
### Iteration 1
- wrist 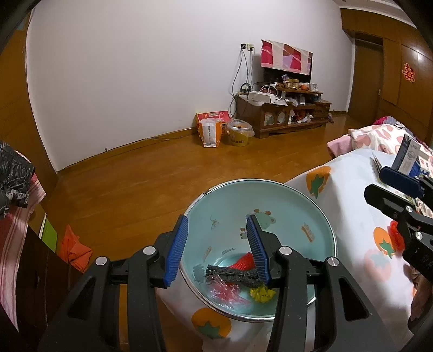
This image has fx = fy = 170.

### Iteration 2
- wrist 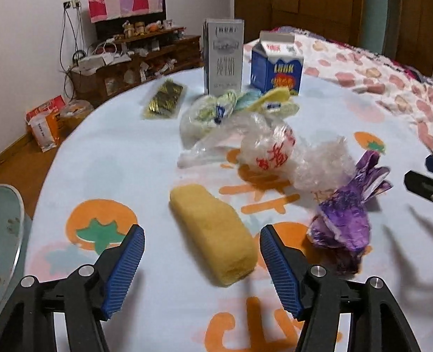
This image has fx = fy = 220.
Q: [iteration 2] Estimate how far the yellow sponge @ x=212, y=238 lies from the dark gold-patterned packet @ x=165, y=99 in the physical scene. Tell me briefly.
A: approx 0.23m
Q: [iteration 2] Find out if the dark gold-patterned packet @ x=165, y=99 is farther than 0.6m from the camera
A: no
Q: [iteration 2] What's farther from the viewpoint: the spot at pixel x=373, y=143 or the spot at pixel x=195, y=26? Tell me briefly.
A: The spot at pixel x=195, y=26.
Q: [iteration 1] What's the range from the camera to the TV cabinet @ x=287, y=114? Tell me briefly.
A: Looks like 1.72m.
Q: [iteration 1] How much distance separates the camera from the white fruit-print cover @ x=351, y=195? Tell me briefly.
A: Close to 0.22m.
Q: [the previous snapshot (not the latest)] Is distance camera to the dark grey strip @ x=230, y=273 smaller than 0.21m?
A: no
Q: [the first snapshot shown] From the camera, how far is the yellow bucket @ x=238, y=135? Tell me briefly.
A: Depth: 1.54m.
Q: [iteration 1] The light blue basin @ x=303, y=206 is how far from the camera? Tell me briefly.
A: The light blue basin @ x=303, y=206 sits about 0.25m away.
